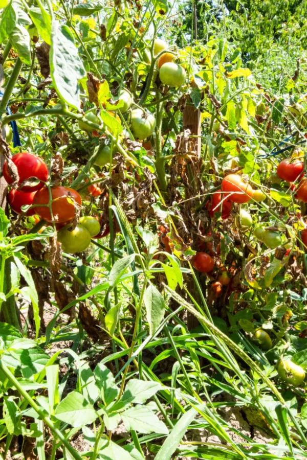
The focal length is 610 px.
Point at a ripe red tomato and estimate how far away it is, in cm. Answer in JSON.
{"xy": [58, 203], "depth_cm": 94.3}
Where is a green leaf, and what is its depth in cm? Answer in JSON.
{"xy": [65, 64], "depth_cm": 61.4}
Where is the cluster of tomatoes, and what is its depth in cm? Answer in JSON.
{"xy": [50, 202], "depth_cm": 91.7}
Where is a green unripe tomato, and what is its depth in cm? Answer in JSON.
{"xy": [74, 239], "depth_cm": 98.3}
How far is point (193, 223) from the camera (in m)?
1.185
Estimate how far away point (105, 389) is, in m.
0.733
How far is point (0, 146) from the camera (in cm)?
89.0
